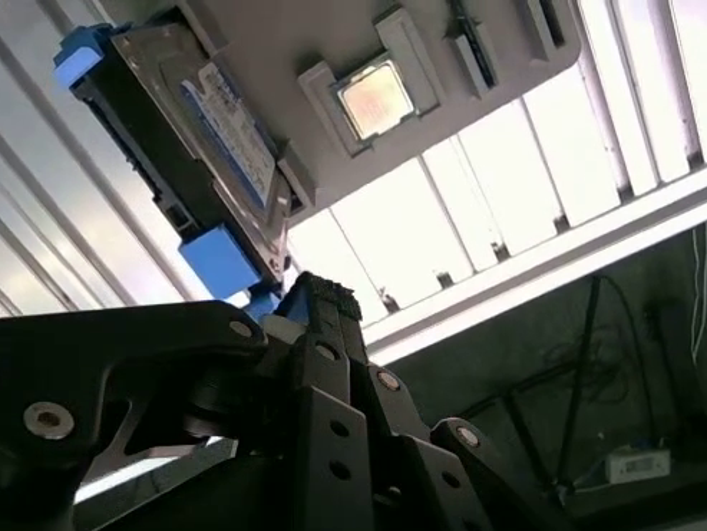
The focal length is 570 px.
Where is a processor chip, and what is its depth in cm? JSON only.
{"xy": [375, 99], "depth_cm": 30.9}
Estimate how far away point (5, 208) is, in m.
0.375
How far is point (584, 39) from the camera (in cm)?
30.8
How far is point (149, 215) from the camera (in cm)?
37.3
